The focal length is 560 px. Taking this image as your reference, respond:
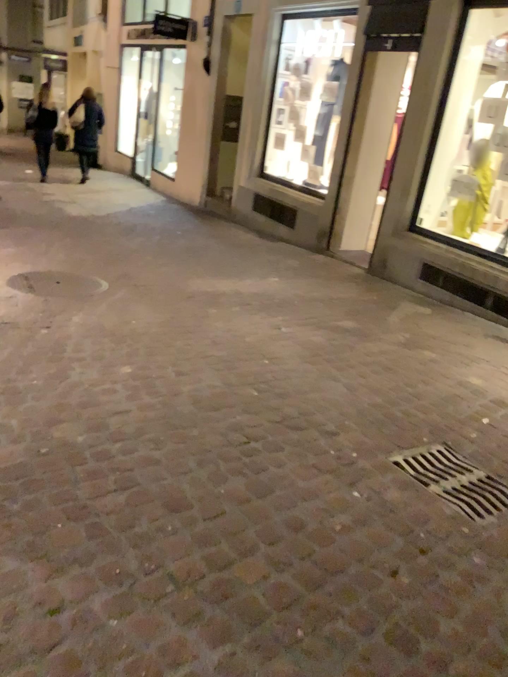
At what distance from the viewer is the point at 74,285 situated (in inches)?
164

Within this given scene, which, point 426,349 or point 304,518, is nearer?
point 304,518

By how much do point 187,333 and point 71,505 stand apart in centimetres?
177

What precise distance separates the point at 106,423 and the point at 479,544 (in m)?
1.52

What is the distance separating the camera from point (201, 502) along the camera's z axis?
6.56 ft

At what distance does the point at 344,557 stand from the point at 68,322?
2.30m

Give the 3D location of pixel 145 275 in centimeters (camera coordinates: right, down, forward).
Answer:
(-89, -47, 468)

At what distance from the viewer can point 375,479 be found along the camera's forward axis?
2.30 meters

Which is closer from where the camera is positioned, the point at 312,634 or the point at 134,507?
the point at 312,634

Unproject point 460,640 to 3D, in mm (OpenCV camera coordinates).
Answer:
(580, 864, 1577)

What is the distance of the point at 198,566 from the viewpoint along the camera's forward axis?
171cm

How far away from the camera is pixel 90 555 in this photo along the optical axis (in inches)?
66.5

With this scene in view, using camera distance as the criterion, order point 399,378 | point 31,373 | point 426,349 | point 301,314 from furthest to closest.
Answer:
point 301,314, point 426,349, point 399,378, point 31,373

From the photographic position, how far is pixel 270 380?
9.96 feet

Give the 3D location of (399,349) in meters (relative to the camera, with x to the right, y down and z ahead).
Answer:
(0.97, 0.12, 3.72)

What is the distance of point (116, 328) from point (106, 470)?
4.95 ft

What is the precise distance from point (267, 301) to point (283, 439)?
2.06m

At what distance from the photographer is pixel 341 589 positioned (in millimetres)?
1695

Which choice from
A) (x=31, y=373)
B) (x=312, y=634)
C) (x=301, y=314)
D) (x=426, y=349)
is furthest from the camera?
(x=301, y=314)

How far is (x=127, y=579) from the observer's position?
5.34 ft

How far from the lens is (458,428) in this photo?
9.17 ft

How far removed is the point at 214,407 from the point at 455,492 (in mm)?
1111

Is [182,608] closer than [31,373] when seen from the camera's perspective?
Yes
